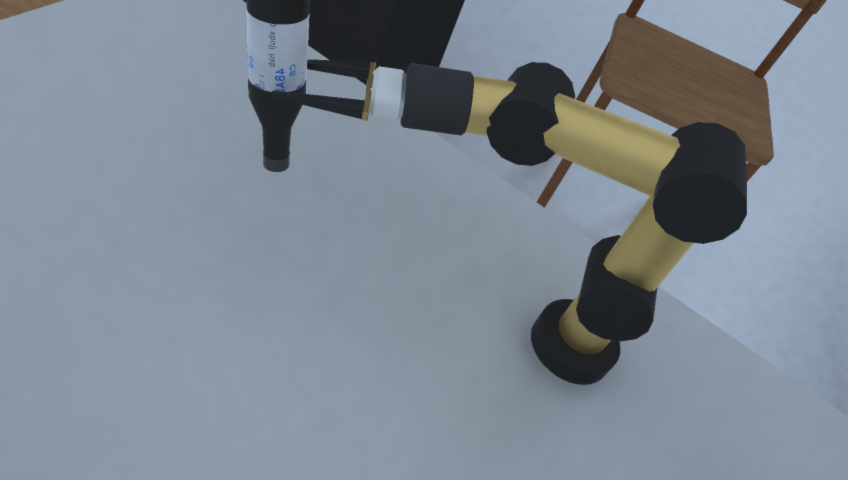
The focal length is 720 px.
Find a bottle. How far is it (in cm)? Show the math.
Pixel: (276, 70)
Edge pixels: (248, 85), (305, 85)
Size in the image = 305 − 248 = 57 px
Real size ≈ 5.8 cm
Distance = focal length × real size ÷ size in the image = 720 × 5.8 ÷ 57 = 73.3 cm
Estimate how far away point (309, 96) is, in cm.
72.5
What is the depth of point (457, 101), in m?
0.733
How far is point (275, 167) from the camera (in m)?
0.814
